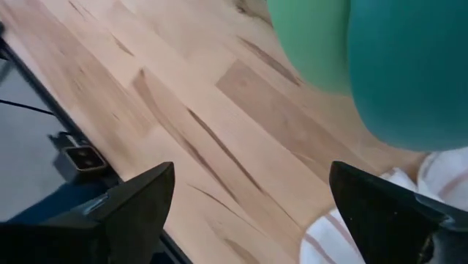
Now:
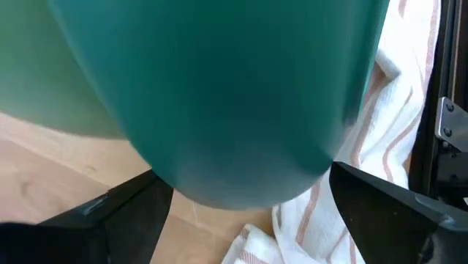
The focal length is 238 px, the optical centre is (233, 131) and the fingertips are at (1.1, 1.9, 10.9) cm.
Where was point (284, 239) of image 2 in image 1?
[425, 186]
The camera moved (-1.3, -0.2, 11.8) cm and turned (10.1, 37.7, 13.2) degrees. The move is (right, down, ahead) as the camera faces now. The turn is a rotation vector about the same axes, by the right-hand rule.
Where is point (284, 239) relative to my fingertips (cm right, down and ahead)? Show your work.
Same point in image 1: (425, 186)
Lens distortion: small
Without the rotation = (425, 186) rotated by (-10.1, -37.7, -13.2) degrees = (251, 193)
Disparity in y = 193 - 239 = -46 px
Pixels from centre = 193 - 131 = 62 px
Depth = (focal length * move down - pixels from centre * move ahead) / disparity = (238 * (-0.2) - 62 * 11.8) / (-46) = (-47.6 - 731.6) / (-46) = -779.2 / (-46) = 16.9 cm
Right of the camera = (x - centre x) * depth / focal length = (284 - 233) * 16.9 / 238 = 3.6 cm
Down from the camera = (y - centre y) * depth / focal length = (239 - 131) * 16.9 / 238 = 7.7 cm
Offset = (right, down, depth) - fingertips = (3.6, 7.7, 16.9) - (1.1, 1.9, 10.9) = (2.5, 5.8, 6.0) cm
Between the fingers? no
